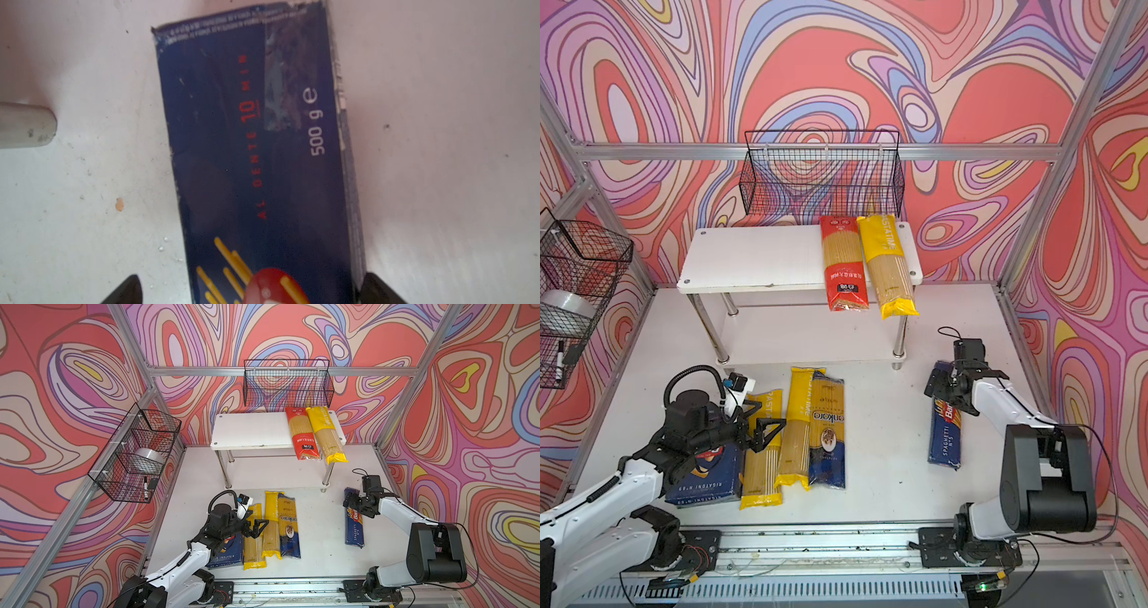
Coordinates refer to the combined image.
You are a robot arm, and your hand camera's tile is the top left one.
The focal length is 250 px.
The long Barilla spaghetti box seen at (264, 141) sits 2 inches from the gripper's fingertips.
